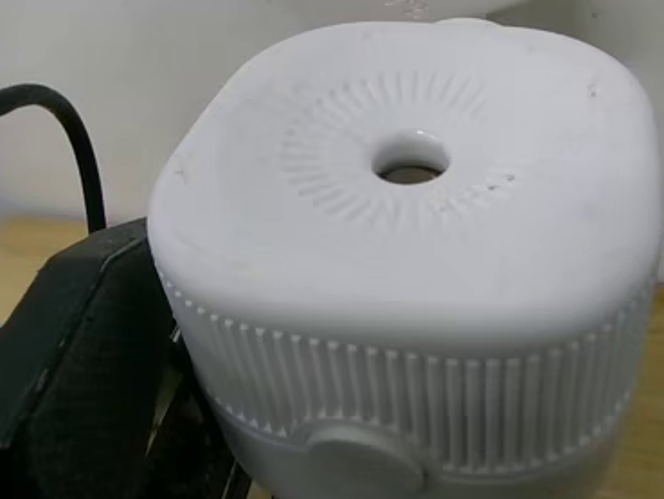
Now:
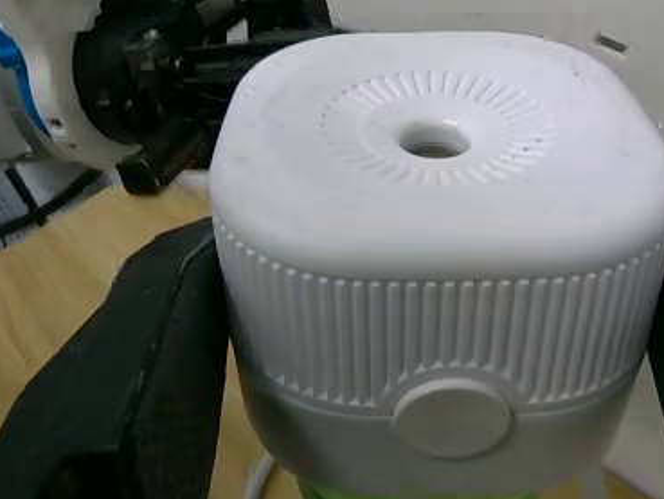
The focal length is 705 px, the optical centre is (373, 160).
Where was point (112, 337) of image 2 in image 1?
on the gripper
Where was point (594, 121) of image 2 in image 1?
moved
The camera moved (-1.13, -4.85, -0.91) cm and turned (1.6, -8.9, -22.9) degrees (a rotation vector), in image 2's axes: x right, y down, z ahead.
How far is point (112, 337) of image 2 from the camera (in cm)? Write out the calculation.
Match in image 1: it moves with the camera, so can't triangulate
Depth by eye ≈ 6.9 cm
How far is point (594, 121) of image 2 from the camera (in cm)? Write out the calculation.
Match in image 1: it moved, so can't triangulate
Depth by eye ≈ 8.8 cm
